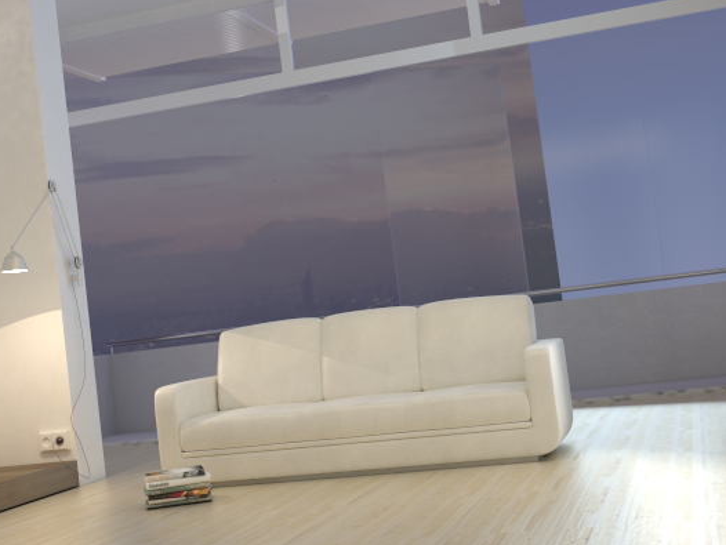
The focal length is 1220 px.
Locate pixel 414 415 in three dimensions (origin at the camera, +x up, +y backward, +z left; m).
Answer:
(-0.73, -6.29, -0.26)

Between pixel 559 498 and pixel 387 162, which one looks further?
pixel 387 162

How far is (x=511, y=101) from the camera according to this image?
937 cm

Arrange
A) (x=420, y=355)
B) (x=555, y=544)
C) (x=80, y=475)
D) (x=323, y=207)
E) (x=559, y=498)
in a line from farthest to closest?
(x=323, y=207) → (x=80, y=475) → (x=420, y=355) → (x=559, y=498) → (x=555, y=544)

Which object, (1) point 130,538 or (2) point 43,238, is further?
(2) point 43,238

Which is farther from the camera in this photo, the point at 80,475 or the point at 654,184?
the point at 654,184

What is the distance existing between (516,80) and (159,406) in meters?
4.16

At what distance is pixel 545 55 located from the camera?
9.30 metres

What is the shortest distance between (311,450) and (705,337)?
149 inches

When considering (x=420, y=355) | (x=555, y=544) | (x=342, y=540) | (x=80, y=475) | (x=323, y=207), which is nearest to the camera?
(x=555, y=544)

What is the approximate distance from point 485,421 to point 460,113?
12.5 ft

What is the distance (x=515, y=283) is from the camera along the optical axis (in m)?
9.35

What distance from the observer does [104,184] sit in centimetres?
1409

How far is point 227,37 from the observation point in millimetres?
11009

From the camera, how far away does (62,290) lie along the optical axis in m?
7.50

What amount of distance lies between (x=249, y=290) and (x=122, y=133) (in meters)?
2.41

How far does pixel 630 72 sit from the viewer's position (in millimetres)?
9151

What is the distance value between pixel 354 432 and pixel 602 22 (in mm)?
4293

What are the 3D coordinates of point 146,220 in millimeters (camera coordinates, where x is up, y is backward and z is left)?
(617, -14270, 2542)

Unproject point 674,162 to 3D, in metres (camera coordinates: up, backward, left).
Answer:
(0.81, -9.06, -2.26)

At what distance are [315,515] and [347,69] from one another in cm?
518

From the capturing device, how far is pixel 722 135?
29.5 ft

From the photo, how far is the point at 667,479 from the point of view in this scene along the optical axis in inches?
203
